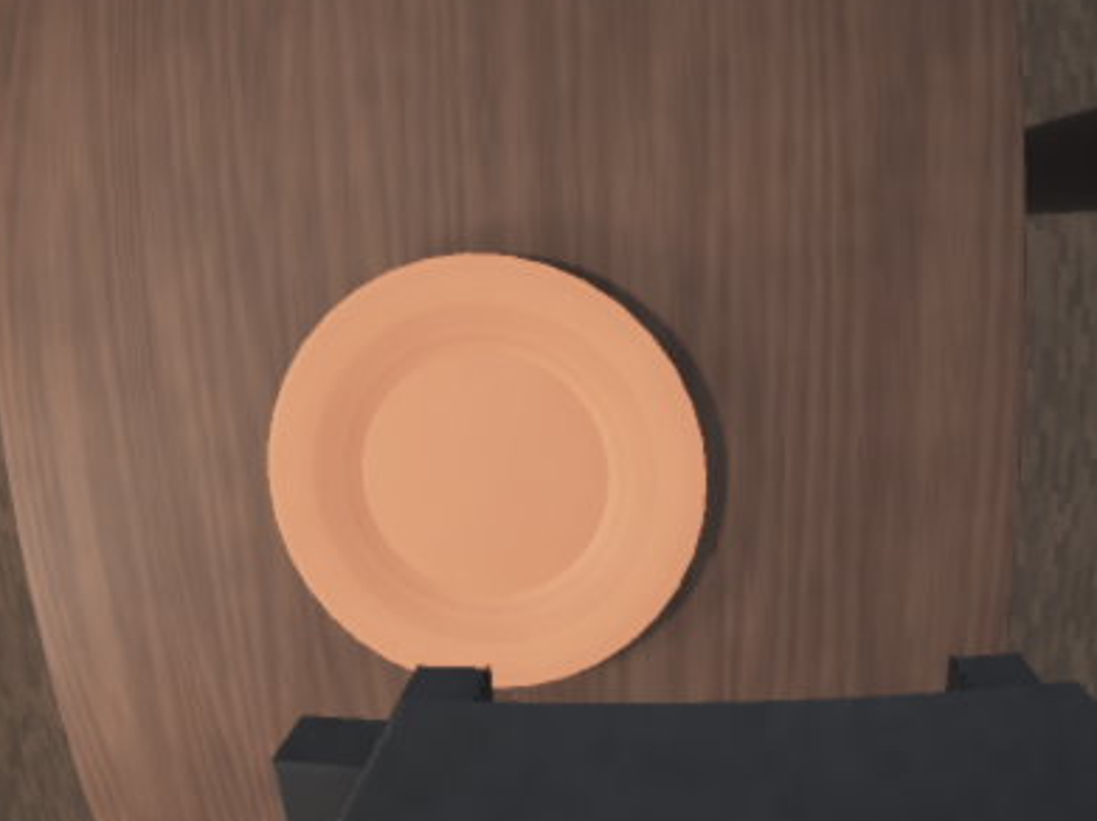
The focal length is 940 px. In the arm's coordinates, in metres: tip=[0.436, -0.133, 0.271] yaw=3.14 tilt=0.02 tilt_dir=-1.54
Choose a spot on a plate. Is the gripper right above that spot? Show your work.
Plate: at (488, 468)
Spot straight below the gripper: (688, 426)
Gap right in the image ≈ -0.095 m
Gap up in the image ≈ -0.021 m
Image right, in the arm's axes = (cos(yaw), sin(yaw)) = (cos(3.14), sin(3.14)) = (-1.000, 0.002)
Image up, in the arm's axes = (-sin(yaw), cos(yaw)) = (-0.002, -1.000)
Move = gap right · image right + gap up · image up = -0.095 · (-1.000, 0.002) + (-0.021) · (-0.002, -1.000) = (0.095, 0.021) m
Target = tip + move = (0.436, -0.133) + (0.095, 0.021) = (0.531, -0.112) m
Length of the move = √(0.095² + 0.021²) = 0.097 m
Lined up (within 0.02 m)? 0.097 ≥ 0.02, so no
